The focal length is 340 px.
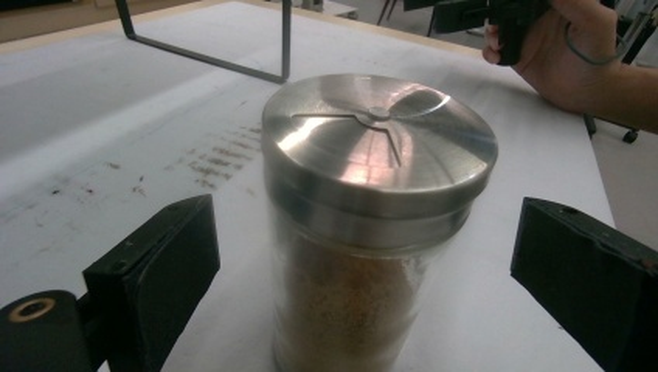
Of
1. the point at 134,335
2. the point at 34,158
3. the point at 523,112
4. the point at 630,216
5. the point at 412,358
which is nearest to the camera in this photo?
the point at 134,335

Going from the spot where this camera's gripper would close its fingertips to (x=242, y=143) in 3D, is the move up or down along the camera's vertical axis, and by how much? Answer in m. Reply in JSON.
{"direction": "up", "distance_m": 0.038}

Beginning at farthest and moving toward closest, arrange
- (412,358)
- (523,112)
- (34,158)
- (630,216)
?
(630,216) > (523,112) > (34,158) > (412,358)

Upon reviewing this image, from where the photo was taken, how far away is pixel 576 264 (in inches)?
2.84

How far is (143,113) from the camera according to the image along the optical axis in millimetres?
251

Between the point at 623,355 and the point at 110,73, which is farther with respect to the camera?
the point at 110,73

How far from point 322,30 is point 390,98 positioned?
1.407ft

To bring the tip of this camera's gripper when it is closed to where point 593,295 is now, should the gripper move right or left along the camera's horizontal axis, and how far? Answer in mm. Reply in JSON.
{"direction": "right", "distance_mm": 45}

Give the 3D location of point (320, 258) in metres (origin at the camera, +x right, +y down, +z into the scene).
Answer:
(-0.002, 0.015, 0.069)

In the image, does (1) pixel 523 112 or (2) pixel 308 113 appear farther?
(1) pixel 523 112

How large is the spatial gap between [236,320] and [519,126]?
0.929 ft

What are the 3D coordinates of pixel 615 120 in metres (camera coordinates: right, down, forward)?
(0.274, -0.064, 0.320)

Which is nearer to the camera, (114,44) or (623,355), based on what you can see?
(623,355)

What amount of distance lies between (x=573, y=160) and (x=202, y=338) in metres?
0.287

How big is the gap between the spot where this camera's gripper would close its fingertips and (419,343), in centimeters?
6.9

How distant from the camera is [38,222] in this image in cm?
16.6

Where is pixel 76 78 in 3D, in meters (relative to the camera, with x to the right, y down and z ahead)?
(-0.215, -0.093, 0.285)

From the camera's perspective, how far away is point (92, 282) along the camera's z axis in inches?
2.30

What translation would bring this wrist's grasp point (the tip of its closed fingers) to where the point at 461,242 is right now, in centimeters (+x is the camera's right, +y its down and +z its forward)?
(6.3, 2.3, 7.1)

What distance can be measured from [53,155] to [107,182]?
4.7 cm

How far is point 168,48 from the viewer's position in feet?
1.153

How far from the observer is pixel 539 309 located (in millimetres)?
157

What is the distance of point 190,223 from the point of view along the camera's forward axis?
78 millimetres

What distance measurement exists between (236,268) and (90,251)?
0.069 meters

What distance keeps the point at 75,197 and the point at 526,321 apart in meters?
0.236

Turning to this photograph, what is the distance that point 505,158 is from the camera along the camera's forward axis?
0.838 feet

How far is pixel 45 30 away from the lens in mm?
2067
